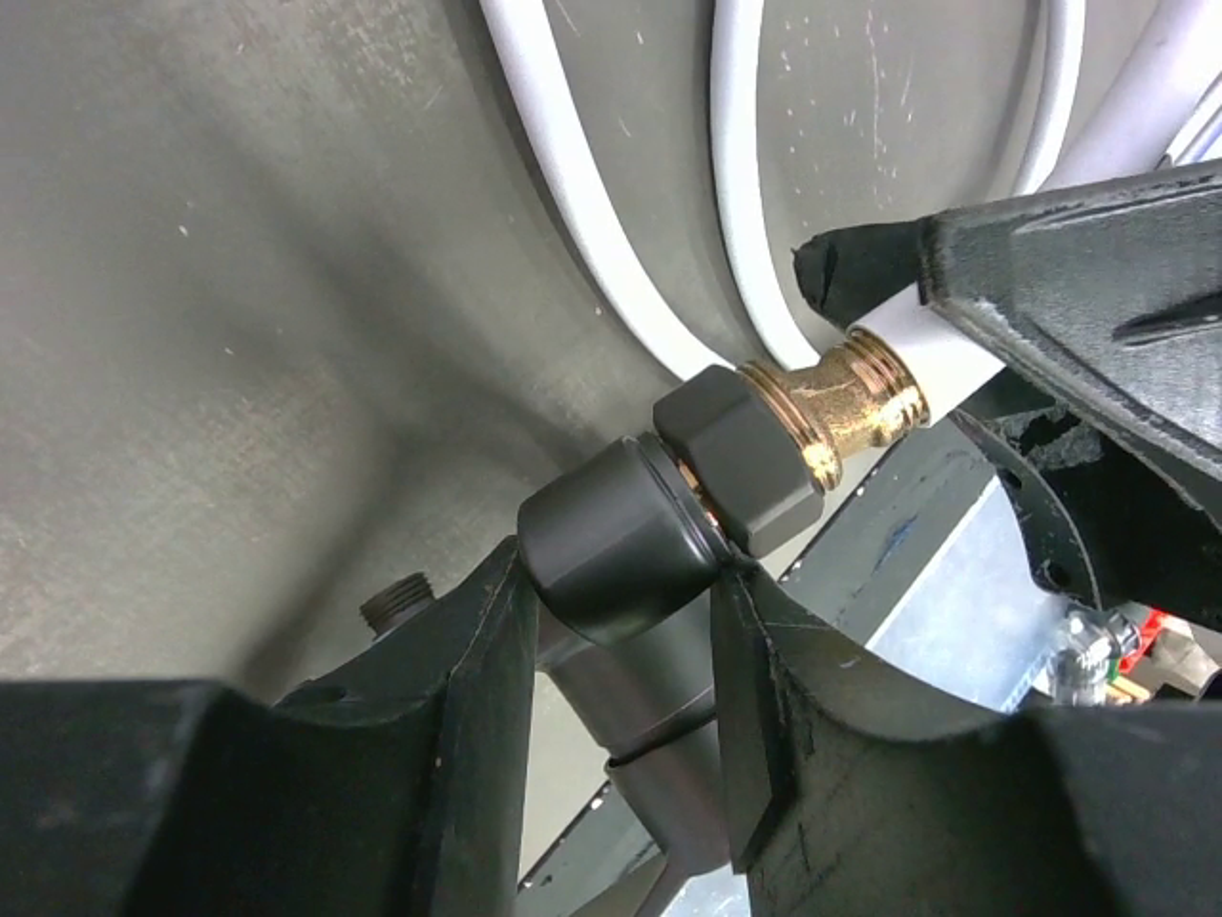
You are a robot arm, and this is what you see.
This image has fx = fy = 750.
Query: Not the length, the width: how wide is the black fitting located at 621,545? Answer in a sentence.
Result: The real width of the black fitting located at 621,545 is roughly 3.1 cm.
Query: Please tell me the depth of the black fitting located at 621,545 as seen from the camera. Answer in a sentence.
Result: From where the picture was taken, the black fitting located at 621,545 is about 12.2 cm away.
Query: How far apart, point to point, are the white flexible hose located at 722,81 and the black fitting located at 621,545? Answer in a sentence.
Result: The distance from the white flexible hose located at 722,81 to the black fitting located at 621,545 is 16.6 cm.
